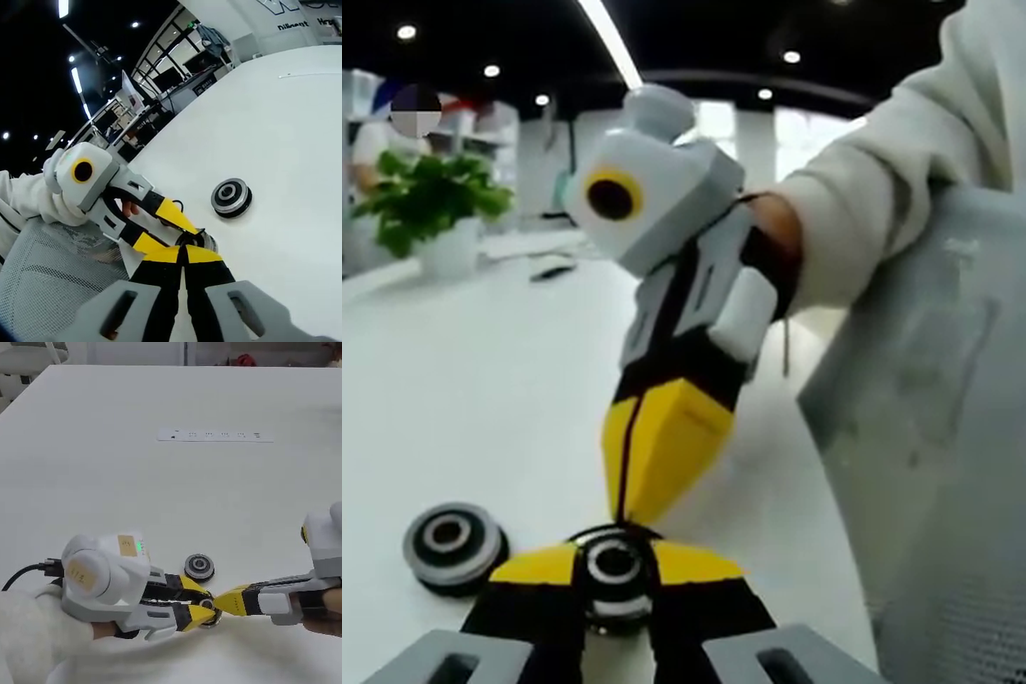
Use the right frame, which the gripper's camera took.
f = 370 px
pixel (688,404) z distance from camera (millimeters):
116
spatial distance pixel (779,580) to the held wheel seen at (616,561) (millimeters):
68
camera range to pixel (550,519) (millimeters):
145
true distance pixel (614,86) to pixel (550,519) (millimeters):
5600
